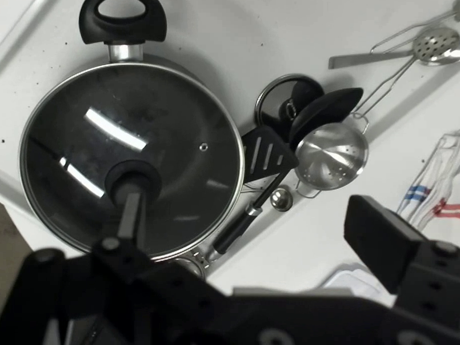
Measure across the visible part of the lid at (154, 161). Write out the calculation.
Actual size ~ 25.1 cm
Endpoints: (22, 146), (242, 171)
Size in the image = sqrt((242 - 22)**2 + (171 - 146)**2) = 221 px
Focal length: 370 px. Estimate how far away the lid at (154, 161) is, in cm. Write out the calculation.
Depth = focal length * actual size / size in the image = 370 * 25.1 / 221 = 42.0 cm
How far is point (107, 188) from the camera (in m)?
0.450
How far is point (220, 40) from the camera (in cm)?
46.8
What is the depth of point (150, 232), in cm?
47.2
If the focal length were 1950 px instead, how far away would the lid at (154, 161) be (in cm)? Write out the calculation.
Depth = focal length * actual size / size in the image = 1950 * 25.1 / 221 = 221.5 cm
